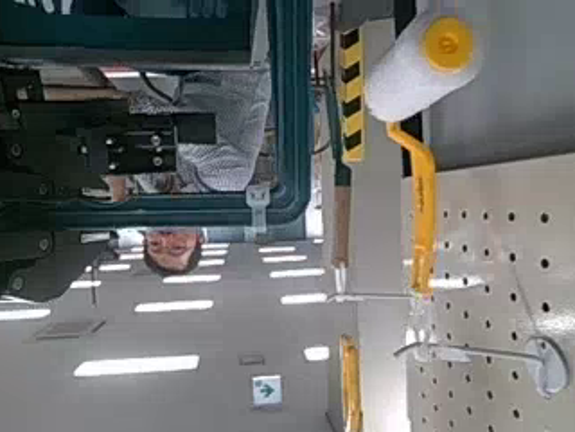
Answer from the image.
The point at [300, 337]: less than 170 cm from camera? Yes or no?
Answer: No.
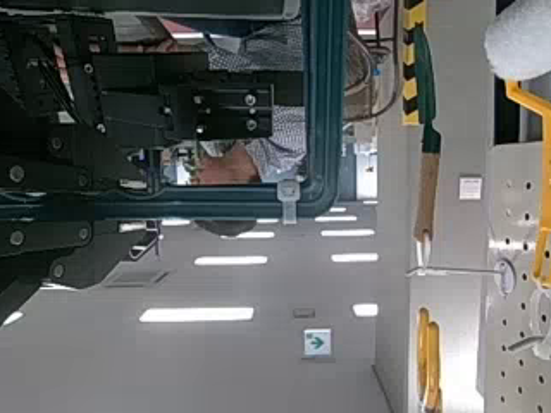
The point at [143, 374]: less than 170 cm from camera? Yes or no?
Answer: No.
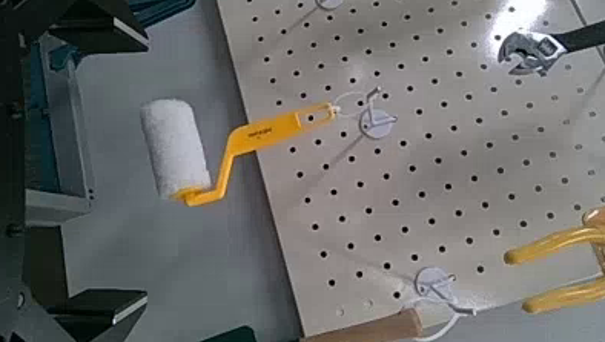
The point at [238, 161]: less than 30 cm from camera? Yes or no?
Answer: No.
